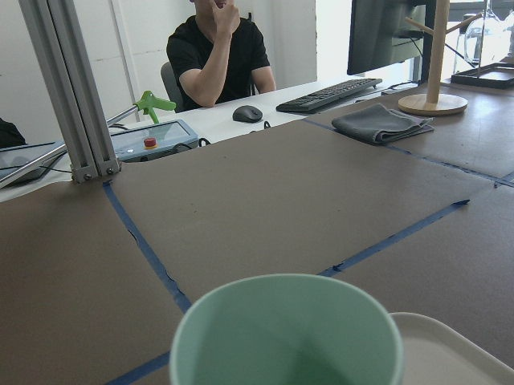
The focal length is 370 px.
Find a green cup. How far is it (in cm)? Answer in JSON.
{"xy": [277, 329], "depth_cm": 16.8}
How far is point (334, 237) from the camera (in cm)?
38.2
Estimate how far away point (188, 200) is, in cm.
48.8
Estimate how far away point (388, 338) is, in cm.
13.0
